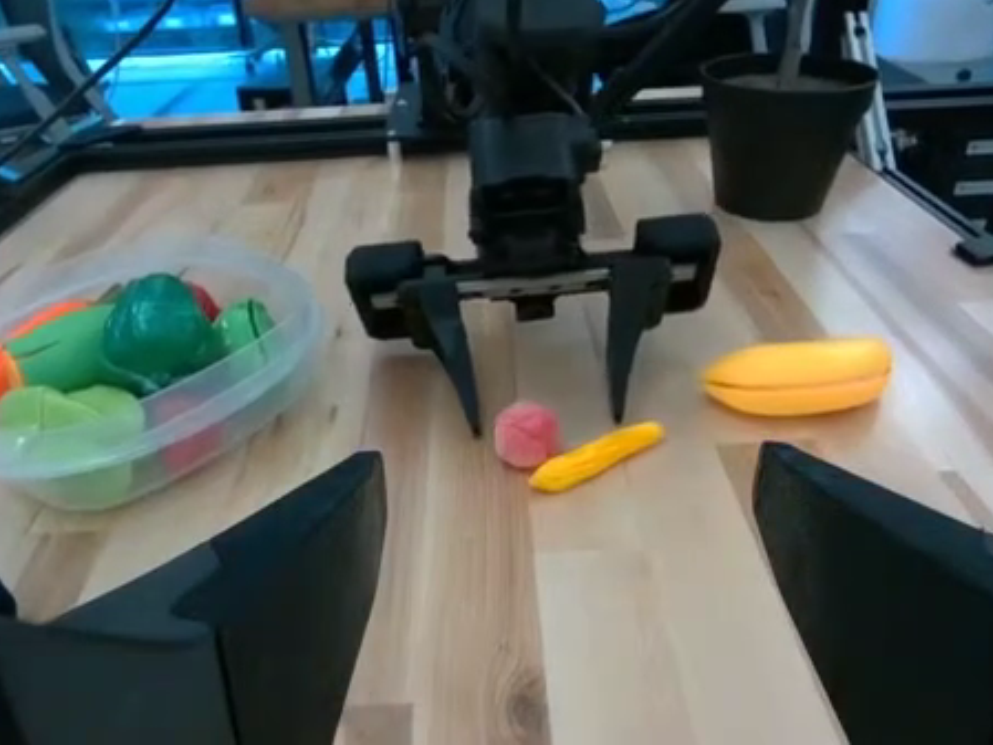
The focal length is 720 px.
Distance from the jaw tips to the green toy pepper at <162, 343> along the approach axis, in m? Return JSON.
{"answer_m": 0.197}
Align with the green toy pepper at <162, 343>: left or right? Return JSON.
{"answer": "left"}
